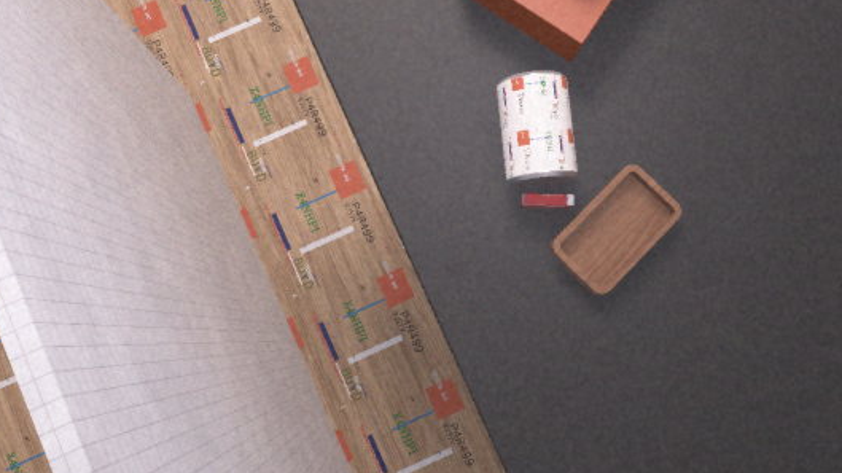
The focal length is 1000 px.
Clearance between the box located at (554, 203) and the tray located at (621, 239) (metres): 0.010
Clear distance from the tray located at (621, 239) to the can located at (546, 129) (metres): 0.031
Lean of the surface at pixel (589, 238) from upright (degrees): 90
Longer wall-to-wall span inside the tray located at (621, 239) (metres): 0.115
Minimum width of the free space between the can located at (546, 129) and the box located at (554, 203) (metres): 0.009
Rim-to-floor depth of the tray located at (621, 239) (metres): 0.019
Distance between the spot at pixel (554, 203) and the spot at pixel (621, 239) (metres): 0.085
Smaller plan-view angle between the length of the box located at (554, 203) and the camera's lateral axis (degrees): 1
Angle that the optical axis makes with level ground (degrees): 84
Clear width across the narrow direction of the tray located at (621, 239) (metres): 0.064
